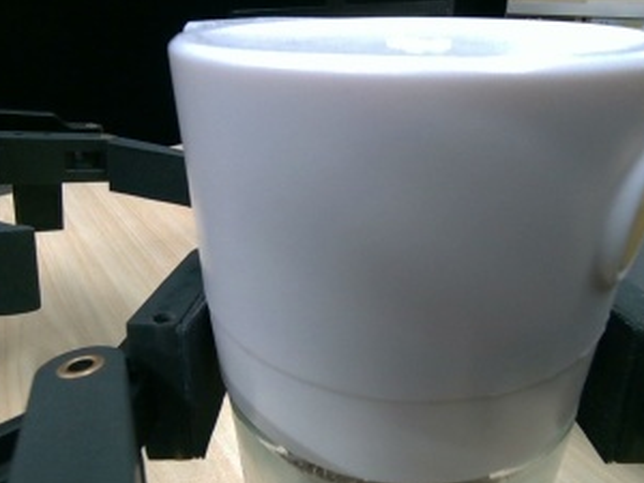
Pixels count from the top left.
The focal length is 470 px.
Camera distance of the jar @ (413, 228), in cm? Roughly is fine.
5 cm
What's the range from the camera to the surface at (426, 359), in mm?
55 mm
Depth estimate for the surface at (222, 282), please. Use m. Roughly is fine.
0.07 m
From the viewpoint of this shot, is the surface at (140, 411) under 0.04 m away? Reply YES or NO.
NO
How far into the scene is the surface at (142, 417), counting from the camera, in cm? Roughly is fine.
7 cm
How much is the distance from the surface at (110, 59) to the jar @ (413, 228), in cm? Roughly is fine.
132 cm
